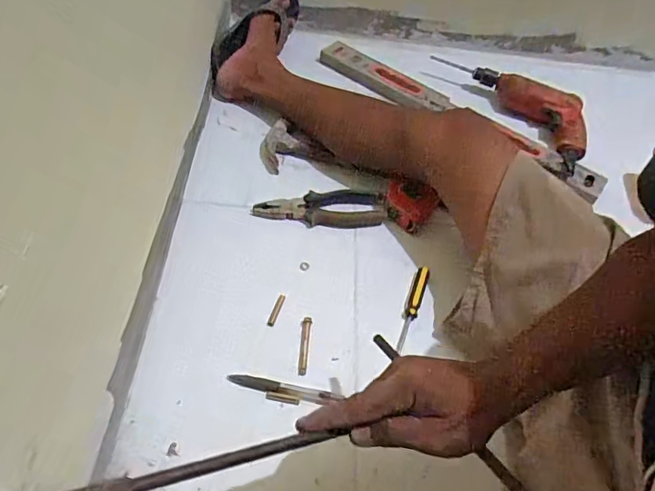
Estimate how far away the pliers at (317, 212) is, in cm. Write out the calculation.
Opposite edges: (250, 210), (386, 210)
True span across the view ≈ 19.9 cm
Span in pixels = 386 - 250 = 136 px
Focal length ≈ 480 px
Depth = focal length * true span / span in pixels = 480 * 19.9 / 136 = 70.2 cm
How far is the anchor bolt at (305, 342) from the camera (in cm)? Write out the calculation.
Opposite edges: (307, 316), (300, 375)
True span across the view ≈ 7.2 cm
Span in pixels = sqrt((307 - 300)^2 + (375 - 316)^2) = 59 px
Depth = focal length * true span / span in pixels = 480 * 7.2 / 59 = 58.6 cm
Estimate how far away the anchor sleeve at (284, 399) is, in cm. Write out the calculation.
Opposite edges: (265, 394), (299, 403)
True span across the view ≈ 4.0 cm
Span in pixels = sqrt((299 - 265)^2 + (403 - 394)^2) = 35 px
Depth = focal length * true span / span in pixels = 480 * 4.0 / 35 = 54.9 cm
